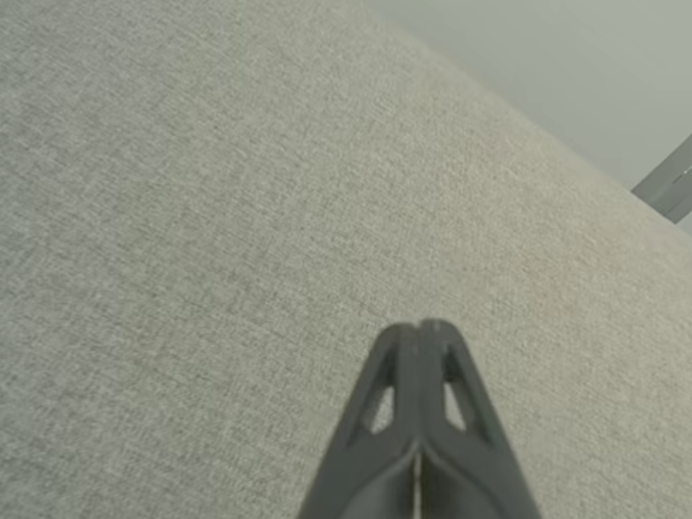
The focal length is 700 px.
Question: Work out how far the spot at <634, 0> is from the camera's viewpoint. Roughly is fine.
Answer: 672 millimeters

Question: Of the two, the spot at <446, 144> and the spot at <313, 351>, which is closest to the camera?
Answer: the spot at <313, 351>

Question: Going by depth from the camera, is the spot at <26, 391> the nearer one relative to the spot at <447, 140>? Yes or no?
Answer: yes

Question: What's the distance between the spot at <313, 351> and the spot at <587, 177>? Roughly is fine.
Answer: 277 millimeters

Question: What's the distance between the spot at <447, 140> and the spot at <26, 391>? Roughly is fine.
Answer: 233 millimeters

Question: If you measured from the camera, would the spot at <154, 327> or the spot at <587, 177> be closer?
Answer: the spot at <154, 327>

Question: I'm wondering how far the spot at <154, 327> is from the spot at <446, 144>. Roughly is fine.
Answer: 190 millimeters

